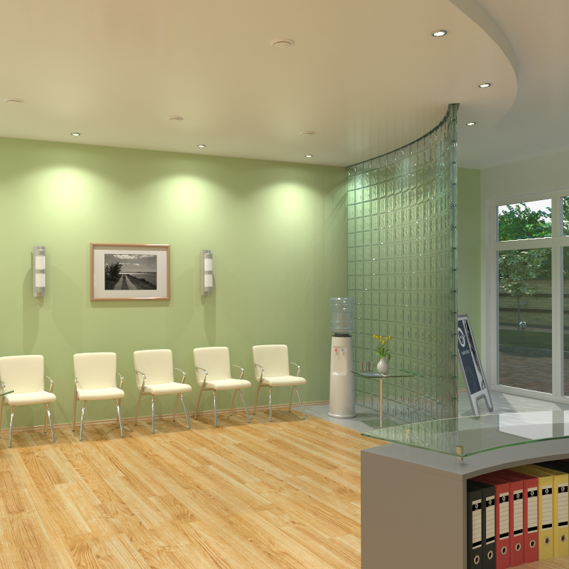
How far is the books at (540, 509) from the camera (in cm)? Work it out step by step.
Endpoints: (528, 465), (552, 557)
Physical size ≈ 34.0 cm
Size in the image = √((552 - 528)² + (557 - 465)²) = 95 px
Focal length ≈ 660 px
Depth = focal length · physical size / size in the image = 660 · 34.0 / 95 = 236.2 cm
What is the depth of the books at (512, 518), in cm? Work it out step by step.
Endpoints: (494, 471), (523, 563)
Physical size ≈ 33.8 cm
Size in the image = √((523 - 494)² + (563 - 471)²) = 96 px
Depth = focal length · physical size / size in the image = 660 · 33.8 / 96 = 232.4 cm
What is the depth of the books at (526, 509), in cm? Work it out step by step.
Endpoints: (506, 469), (536, 561)
Physical size ≈ 34.3 cm
Size in the image = √((536 - 506)² + (561 - 469)²) = 97 px
Depth = focal length · physical size / size in the image = 660 · 34.3 / 97 = 233.4 cm
